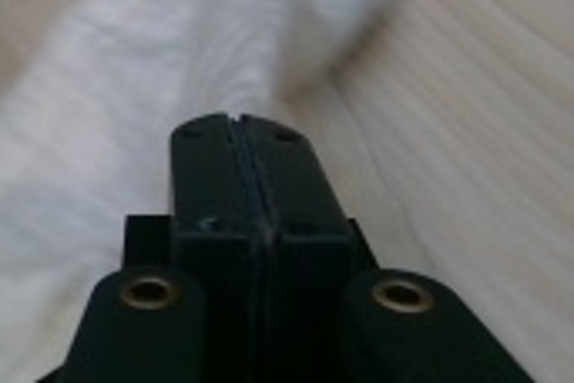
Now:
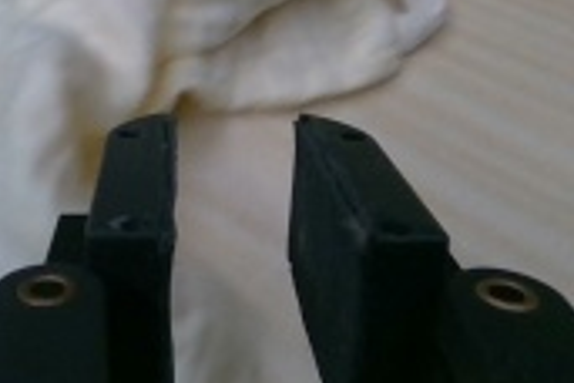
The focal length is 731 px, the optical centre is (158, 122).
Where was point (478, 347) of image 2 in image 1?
on the gripper
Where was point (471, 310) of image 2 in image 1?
on the gripper
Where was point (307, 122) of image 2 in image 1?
on the gripper
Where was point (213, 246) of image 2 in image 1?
out of view
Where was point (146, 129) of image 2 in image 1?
on the gripper
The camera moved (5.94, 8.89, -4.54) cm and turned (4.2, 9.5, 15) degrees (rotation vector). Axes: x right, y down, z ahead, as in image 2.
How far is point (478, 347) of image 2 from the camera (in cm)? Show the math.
In image 1: it moves with the camera, so can't triangulate
Estimated depth: about 6.3 cm
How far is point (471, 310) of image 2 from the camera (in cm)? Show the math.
In image 1: it moves with the camera, so can't triangulate
Estimated depth: about 6.8 cm
